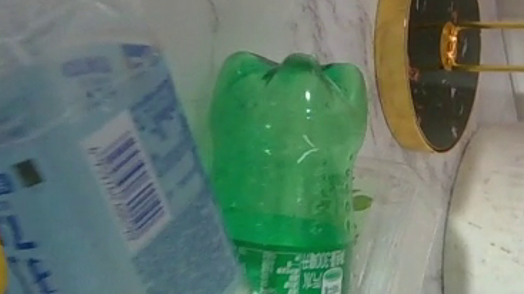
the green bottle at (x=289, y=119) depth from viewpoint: 205 mm.
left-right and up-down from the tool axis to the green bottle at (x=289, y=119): Right: 2 mm, down: 41 mm.
